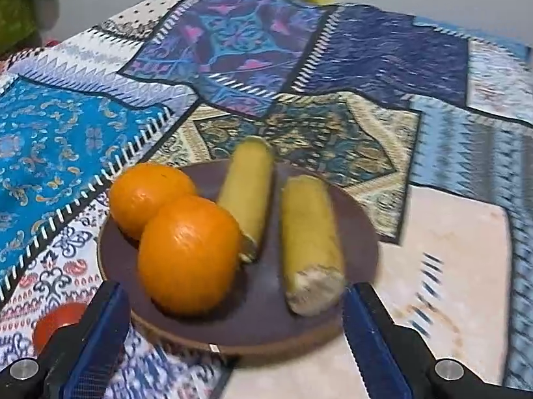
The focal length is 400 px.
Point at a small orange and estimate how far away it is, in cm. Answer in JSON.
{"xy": [142, 188], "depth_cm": 26.3}
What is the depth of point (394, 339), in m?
0.084
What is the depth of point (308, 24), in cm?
52.8
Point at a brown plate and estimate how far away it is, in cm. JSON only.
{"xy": [254, 320], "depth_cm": 23.1}
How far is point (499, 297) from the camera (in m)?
0.230
